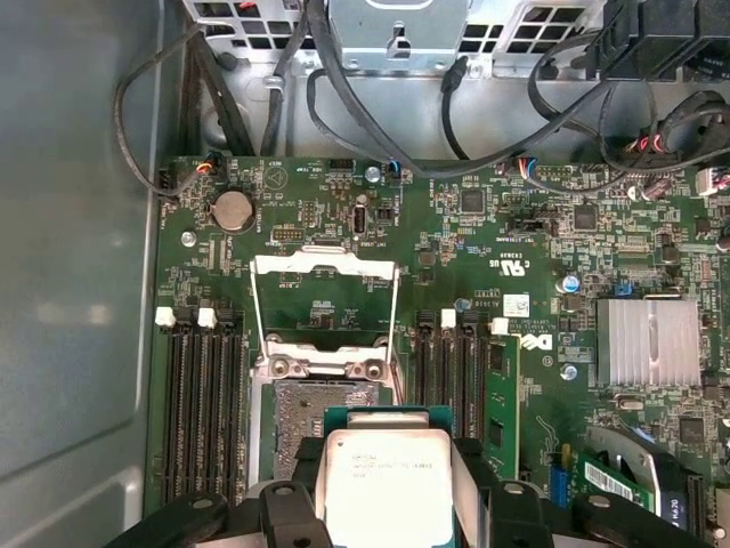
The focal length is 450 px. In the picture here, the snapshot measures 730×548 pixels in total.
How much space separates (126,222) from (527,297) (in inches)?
7.78

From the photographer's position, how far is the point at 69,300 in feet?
0.558

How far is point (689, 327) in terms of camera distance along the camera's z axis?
0.706ft

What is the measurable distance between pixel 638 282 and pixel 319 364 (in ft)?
0.546

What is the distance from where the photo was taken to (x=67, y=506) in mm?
172

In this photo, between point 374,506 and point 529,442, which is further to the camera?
point 529,442

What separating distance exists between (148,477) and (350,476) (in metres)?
0.127

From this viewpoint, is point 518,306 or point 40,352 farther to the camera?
point 518,306

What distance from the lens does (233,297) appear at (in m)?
0.231

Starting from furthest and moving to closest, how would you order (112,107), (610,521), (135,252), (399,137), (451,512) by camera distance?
(399,137), (135,252), (112,107), (451,512), (610,521)

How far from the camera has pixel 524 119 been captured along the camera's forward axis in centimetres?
25.1

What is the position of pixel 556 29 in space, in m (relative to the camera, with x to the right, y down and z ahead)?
(0.097, -0.125, 0.223)

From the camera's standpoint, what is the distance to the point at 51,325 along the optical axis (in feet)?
0.528

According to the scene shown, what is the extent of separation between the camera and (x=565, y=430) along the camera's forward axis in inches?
8.81

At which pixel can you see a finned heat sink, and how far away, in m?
[648, 339], 0.215 m

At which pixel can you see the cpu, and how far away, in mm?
(382,485), 154 mm

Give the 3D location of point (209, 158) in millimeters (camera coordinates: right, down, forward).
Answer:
(-74, -58, 217)

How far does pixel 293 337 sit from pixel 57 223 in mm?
113

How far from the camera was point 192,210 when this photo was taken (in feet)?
0.772
